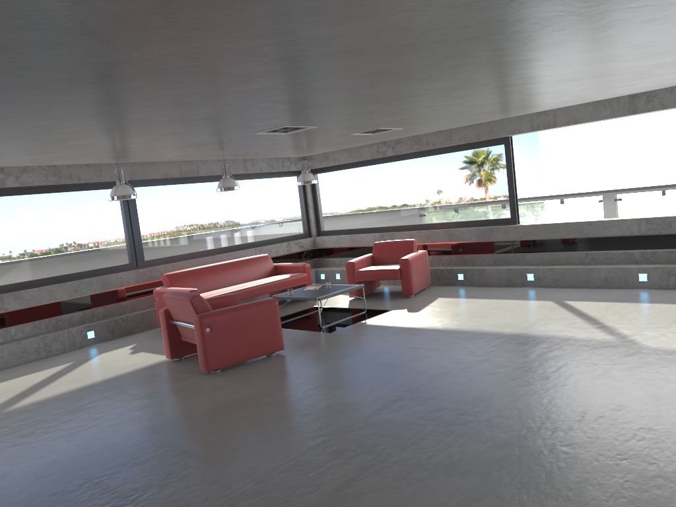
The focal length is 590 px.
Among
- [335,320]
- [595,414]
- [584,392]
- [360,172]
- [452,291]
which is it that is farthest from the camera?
[360,172]

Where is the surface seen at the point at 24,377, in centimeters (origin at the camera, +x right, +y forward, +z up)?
(-391, 729, -155)

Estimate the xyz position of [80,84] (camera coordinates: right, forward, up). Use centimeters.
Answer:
(-160, 363, 105)

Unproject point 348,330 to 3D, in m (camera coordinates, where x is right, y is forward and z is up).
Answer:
(0.14, 7.82, -1.03)

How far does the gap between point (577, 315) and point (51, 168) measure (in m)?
7.69

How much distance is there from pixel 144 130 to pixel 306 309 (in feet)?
15.3

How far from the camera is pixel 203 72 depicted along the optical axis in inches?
145

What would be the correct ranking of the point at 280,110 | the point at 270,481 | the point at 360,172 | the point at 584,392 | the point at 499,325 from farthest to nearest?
1. the point at 360,172
2. the point at 499,325
3. the point at 280,110
4. the point at 584,392
5. the point at 270,481

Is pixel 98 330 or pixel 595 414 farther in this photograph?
pixel 98 330

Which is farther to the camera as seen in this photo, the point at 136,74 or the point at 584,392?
the point at 584,392

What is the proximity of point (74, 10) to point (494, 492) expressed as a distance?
3.21 metres

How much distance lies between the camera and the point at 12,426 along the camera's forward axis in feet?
18.0

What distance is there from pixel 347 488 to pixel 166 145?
5.01m

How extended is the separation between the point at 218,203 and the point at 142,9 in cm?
892

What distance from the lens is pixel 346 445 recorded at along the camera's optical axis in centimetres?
419

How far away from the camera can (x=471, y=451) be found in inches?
152

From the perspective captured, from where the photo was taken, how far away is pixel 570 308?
759cm

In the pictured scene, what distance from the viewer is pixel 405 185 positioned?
11.4m

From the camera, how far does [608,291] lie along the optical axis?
8359 millimetres

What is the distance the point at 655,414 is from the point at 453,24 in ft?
9.87

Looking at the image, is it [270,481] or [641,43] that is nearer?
[270,481]

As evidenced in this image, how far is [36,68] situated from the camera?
315 cm

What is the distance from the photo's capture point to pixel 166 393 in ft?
19.5
